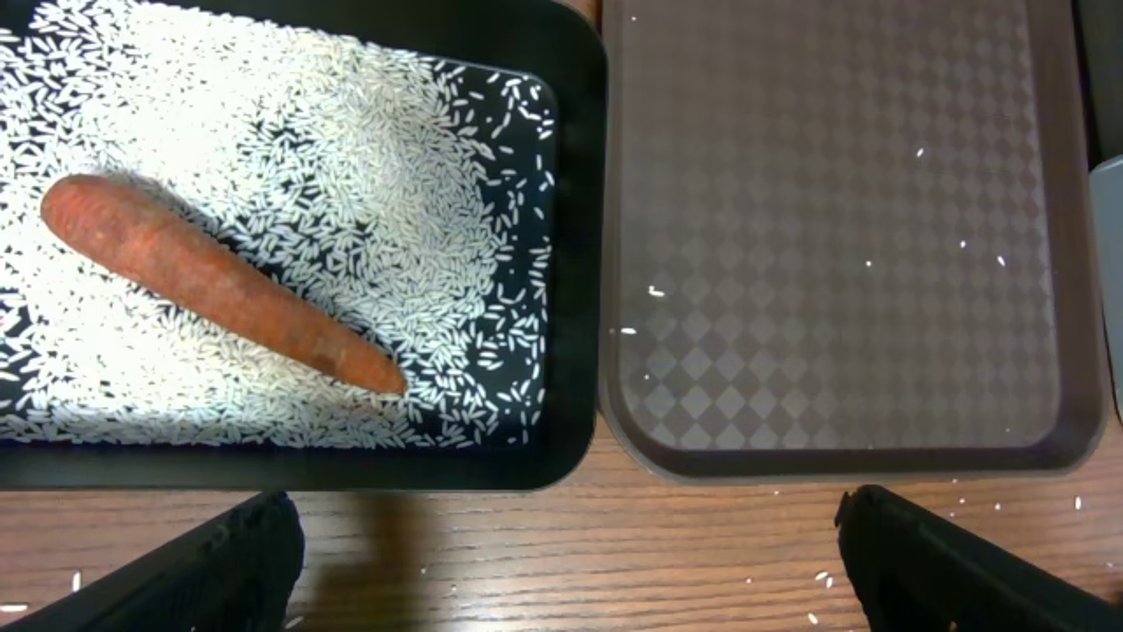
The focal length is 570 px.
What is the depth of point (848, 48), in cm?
31.0
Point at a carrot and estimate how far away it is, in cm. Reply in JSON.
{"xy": [216, 283], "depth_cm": 19.1}
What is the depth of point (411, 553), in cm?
22.3
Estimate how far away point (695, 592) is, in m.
0.253
